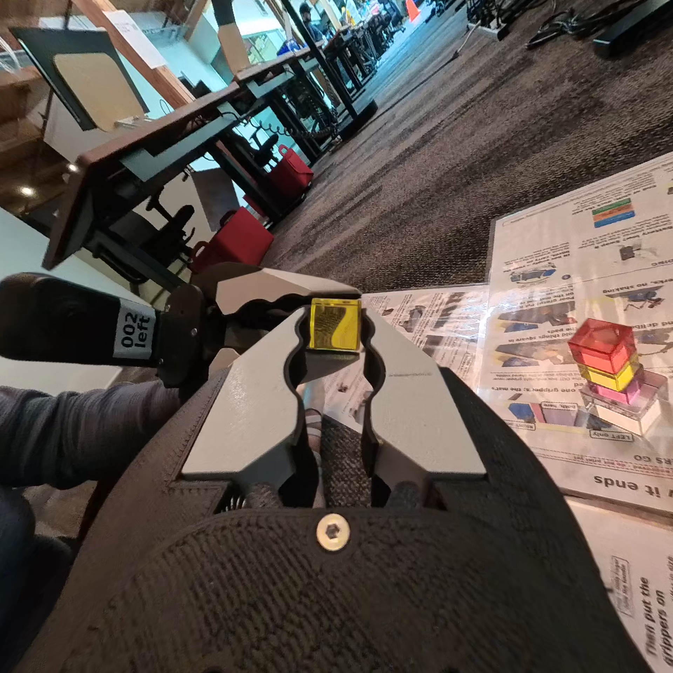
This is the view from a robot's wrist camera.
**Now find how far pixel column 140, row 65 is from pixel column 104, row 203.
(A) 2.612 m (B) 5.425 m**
A

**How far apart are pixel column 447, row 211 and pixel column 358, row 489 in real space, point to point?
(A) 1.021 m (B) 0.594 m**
B

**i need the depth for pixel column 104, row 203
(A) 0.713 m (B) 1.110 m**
B

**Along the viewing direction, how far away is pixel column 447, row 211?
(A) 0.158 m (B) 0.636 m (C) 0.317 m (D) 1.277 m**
B

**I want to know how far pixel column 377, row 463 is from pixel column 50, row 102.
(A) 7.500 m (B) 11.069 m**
A

